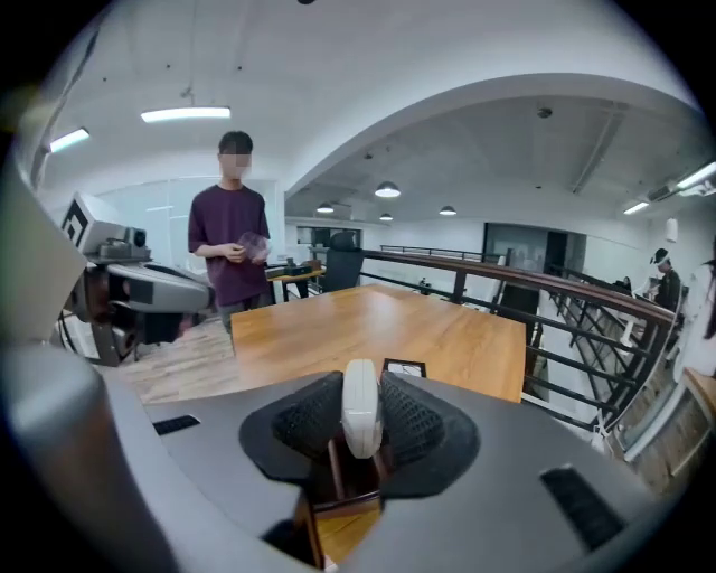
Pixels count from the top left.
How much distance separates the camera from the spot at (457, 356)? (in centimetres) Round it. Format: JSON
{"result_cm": 47}
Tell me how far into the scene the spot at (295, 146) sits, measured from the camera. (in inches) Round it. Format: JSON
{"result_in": 97}
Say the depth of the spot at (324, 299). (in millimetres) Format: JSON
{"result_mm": 985}
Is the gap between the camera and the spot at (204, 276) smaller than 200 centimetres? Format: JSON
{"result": false}
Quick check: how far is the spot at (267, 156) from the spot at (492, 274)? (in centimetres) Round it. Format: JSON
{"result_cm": 398}
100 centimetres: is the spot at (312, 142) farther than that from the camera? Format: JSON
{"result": true}
